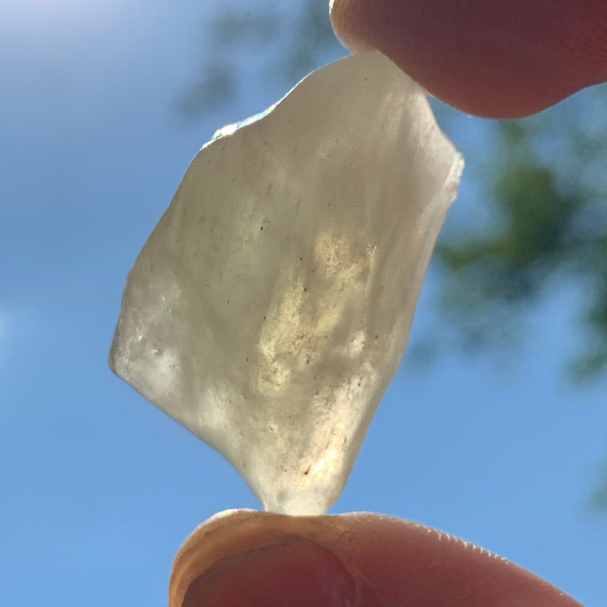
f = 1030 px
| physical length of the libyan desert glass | 0.038m. |
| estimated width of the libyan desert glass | 0.023m. |
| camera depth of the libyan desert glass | 0.085m. |
